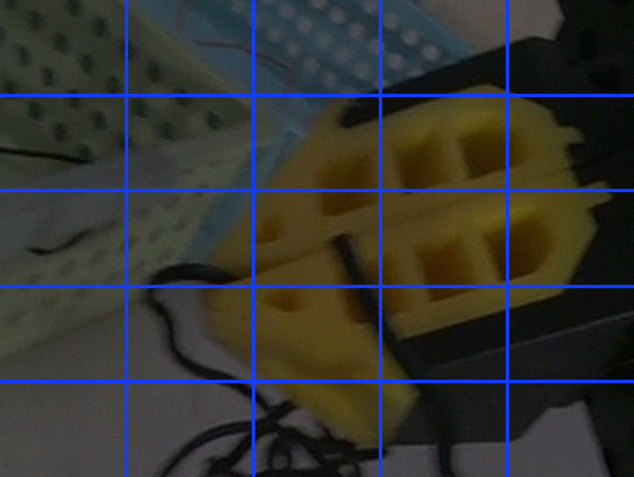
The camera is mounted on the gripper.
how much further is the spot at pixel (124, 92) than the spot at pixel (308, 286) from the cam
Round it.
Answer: Relative to the camera, the spot at pixel (124, 92) is deeper than the spot at pixel (308, 286) by 9 in.
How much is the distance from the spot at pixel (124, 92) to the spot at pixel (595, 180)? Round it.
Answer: Measured in 3D, the distance from the spot at pixel (124, 92) to the spot at pixel (595, 180) is 10 in.
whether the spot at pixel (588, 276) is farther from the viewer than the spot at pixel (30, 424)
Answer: No.
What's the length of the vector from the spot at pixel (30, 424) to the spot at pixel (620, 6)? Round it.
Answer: The spot at pixel (30, 424) and the spot at pixel (620, 6) are 8 in apart.
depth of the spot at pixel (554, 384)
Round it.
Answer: The distance between the lens and the spot at pixel (554, 384) is 6 in.
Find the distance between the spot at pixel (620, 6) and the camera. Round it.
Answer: Looking through the camera, the spot at pixel (620, 6) is about 7 in away.
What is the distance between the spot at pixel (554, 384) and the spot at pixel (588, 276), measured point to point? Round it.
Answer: Going straight from the spot at pixel (554, 384) to the spot at pixel (588, 276) covers 1 in.
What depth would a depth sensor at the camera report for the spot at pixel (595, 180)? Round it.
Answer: The spot at pixel (595, 180) is at a depth of 6 in.
